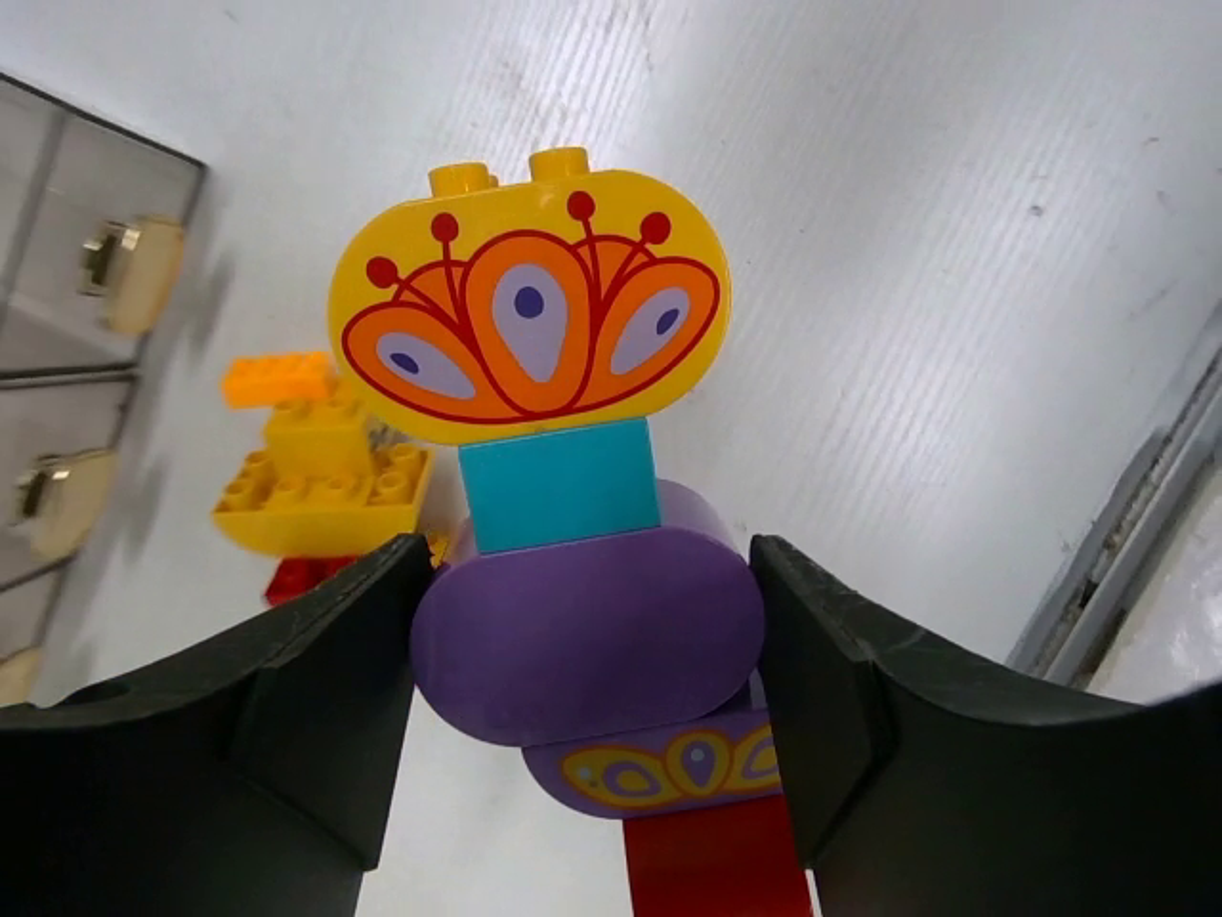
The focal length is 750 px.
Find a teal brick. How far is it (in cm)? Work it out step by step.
Location: (566, 486)
Edge pixels: (468, 501), (654, 471)
Span in the image = √((654 - 468)² + (501 - 471)²) = 188 px
True span ≈ 3.1 cm
Distance = focal length · true span / span in the image = 750 · 3.1 / 188 = 12.4 cm
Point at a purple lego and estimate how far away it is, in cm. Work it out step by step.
Location: (631, 631)
Edge pixels: (415, 675), (752, 578)
Span in the image = √((752 - 415)² + (675 - 578)²) = 351 px
True span ≈ 6.1 cm
Distance = focal length · true span / span in the image = 750 · 6.1 / 351 = 13.0 cm
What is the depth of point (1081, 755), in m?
0.045
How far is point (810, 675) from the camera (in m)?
0.102
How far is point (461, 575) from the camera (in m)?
0.125
